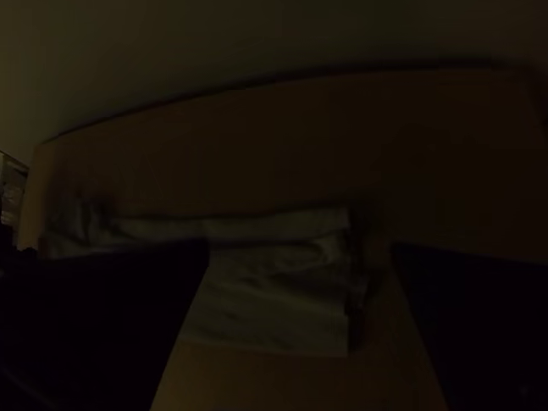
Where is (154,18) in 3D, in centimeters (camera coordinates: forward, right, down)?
(31.9, -17.4, -25.3)

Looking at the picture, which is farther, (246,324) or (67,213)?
(67,213)

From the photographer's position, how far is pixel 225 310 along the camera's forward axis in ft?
1.201

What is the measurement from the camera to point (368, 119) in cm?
36.3

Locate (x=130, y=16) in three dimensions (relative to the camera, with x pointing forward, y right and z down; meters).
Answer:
(0.308, -0.210, -0.255)

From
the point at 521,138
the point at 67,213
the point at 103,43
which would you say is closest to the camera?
the point at 521,138

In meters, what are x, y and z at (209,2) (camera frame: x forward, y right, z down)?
(0.300, -0.089, -0.256)

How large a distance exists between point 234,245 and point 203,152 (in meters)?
0.153

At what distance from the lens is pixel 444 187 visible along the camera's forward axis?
1.025ft

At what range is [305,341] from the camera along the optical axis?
1.068 ft

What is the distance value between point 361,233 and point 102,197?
463mm

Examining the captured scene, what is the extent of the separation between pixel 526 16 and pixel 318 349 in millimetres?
548

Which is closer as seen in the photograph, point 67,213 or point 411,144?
point 411,144

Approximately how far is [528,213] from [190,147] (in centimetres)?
50.0

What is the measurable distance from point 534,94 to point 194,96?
59.8 cm

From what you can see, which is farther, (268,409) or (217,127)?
(217,127)

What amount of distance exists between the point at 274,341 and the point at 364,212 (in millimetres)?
196

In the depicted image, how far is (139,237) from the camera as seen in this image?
1.413 ft

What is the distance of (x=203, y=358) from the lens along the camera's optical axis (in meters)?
0.360

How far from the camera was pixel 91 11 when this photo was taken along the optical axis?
283mm

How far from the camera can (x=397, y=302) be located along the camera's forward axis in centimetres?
30.4

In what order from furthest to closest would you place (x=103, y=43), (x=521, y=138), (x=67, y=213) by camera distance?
(x=67, y=213)
(x=103, y=43)
(x=521, y=138)

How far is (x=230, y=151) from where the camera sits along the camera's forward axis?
1.376 ft
